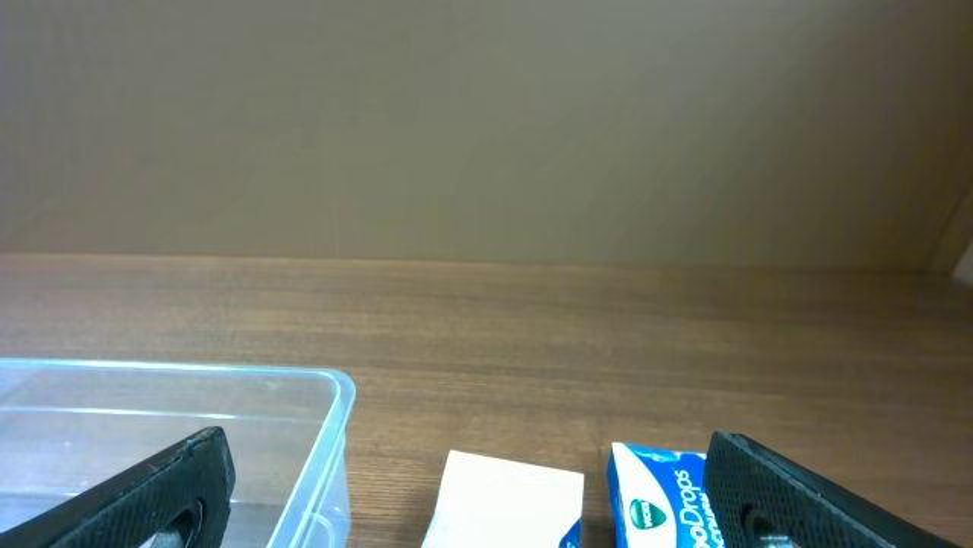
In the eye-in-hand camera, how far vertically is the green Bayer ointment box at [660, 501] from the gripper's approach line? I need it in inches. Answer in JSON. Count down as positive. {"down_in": 6.1}
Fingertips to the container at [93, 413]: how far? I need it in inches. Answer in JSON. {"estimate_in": 12.9}
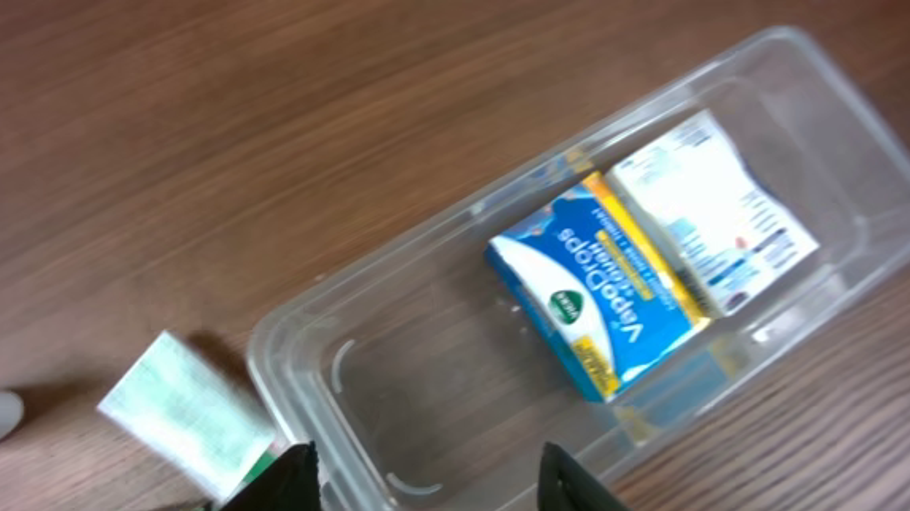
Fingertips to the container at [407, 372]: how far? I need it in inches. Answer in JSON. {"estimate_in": 8.5}
